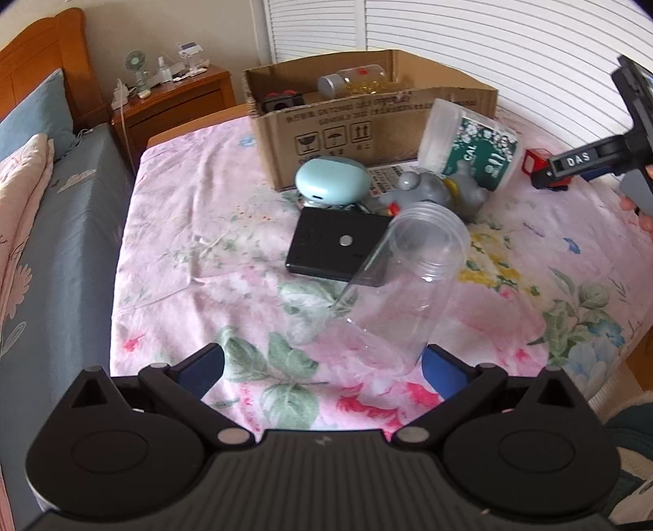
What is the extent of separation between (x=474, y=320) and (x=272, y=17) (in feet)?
5.117

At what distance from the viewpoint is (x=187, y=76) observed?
97.9cm

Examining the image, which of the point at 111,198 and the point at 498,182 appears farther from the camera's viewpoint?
the point at 111,198

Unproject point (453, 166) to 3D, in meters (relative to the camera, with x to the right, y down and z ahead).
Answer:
(0.109, -0.085, 0.237)

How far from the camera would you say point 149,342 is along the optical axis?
0.601 ft

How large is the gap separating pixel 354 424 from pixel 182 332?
12.6cm

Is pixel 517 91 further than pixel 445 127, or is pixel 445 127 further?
pixel 517 91

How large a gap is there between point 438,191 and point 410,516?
0.637 feet

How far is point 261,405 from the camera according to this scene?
0.153 m

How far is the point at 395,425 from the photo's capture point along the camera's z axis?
137 millimetres

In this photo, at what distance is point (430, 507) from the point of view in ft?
0.122

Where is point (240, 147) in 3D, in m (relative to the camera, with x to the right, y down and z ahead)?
(-0.105, -0.145, 0.344)

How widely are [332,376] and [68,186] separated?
0.835 meters

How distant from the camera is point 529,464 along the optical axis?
41mm

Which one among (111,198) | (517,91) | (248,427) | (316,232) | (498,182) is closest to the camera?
(248,427)

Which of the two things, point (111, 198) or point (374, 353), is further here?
point (111, 198)

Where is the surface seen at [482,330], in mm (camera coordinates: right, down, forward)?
(98, 40, 170)

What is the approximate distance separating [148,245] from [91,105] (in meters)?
1.147

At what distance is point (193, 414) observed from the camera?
65 mm

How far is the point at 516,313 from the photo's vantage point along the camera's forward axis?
6.86 inches

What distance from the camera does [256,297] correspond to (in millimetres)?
201

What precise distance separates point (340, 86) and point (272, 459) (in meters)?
0.400

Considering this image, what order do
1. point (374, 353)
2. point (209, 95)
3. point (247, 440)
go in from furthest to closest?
1. point (209, 95)
2. point (374, 353)
3. point (247, 440)
